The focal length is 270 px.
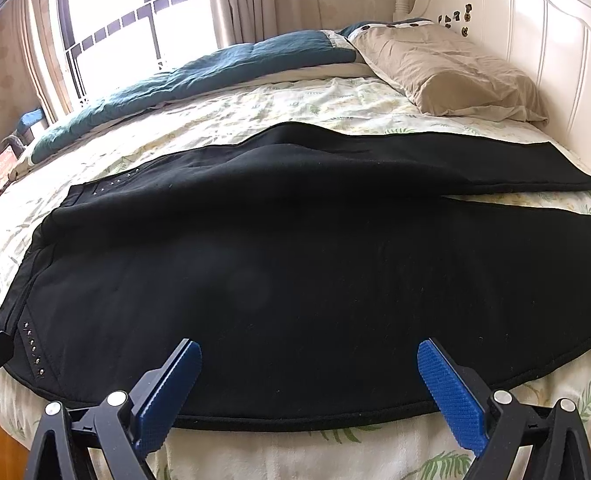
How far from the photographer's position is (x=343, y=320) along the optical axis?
0.148 m

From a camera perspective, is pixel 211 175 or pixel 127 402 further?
pixel 211 175

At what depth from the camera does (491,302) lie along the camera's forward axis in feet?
0.457

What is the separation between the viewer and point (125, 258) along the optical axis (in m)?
0.208

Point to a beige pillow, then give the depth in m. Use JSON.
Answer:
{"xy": [452, 82], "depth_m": 0.393}

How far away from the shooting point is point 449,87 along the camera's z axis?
0.397m

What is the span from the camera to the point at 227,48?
29.50 inches

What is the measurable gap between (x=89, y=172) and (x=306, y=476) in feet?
2.032

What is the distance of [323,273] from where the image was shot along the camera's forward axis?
0.174 m

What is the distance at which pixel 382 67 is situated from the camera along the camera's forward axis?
0.553m

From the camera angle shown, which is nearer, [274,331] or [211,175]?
[274,331]

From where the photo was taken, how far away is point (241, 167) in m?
0.233

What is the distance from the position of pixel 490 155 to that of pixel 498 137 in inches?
4.93

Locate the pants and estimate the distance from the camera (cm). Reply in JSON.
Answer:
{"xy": [307, 258], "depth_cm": 18.4}

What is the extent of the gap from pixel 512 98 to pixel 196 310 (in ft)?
2.177

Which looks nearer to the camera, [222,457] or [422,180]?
[222,457]

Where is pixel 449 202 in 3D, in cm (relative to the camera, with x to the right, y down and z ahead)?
(13.5, -3.6, 21.0)

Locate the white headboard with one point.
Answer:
[579, 87]

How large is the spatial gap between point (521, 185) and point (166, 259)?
0.368 metres

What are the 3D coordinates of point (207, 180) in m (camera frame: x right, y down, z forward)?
(-0.078, -0.054, 0.229)
